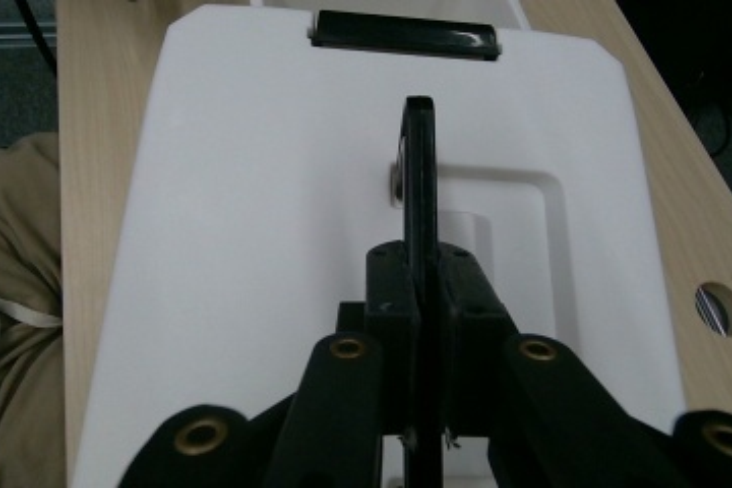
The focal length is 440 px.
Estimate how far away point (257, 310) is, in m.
0.118
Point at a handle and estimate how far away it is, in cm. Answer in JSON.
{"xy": [405, 35], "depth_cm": 15.7}
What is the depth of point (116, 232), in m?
0.331
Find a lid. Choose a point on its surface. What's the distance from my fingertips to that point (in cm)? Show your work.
Where the fingertips would meet: at (405, 277), depth ≈ 11.2 cm
Lid: at (247, 204), depth ≈ 13.0 cm
Ahead = object depth - fingertip depth = 13.0 - 11.2 = 1.8 cm
Right of the fingertips ≈ -4.5 cm
Down from the fingertips ≈ -2.0 cm
Distance = sqrt(ahead^2 + right^2 + down^2) = sqrt(1.8^2 + (-4.5)^2 + (-2.0)^2) = 5.2 cm
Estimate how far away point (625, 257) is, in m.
0.142
